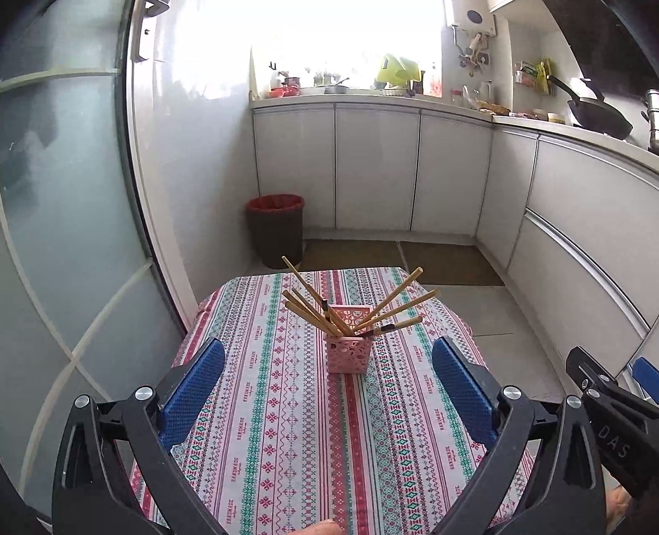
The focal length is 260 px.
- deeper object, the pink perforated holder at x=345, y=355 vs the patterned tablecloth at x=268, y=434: The pink perforated holder
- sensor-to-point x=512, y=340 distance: 0.75m
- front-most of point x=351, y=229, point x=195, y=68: Point x=195, y=68
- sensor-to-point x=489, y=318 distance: 0.86m
